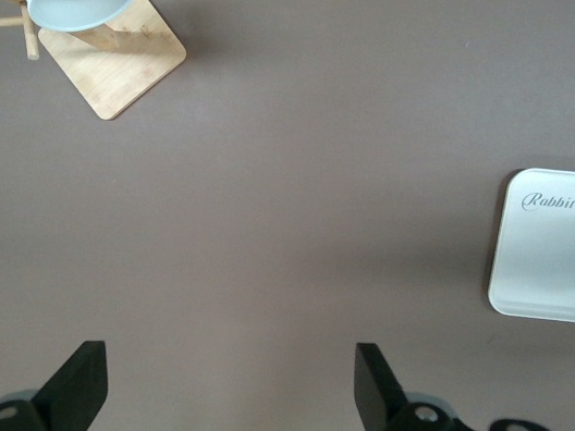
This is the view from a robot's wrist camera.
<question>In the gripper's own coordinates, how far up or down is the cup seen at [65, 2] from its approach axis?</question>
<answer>Go 21.0 centimetres up.</answer>
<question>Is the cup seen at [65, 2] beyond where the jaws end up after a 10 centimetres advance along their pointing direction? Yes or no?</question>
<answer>Yes.</answer>
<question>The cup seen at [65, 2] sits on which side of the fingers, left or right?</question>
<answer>Should be left.</answer>
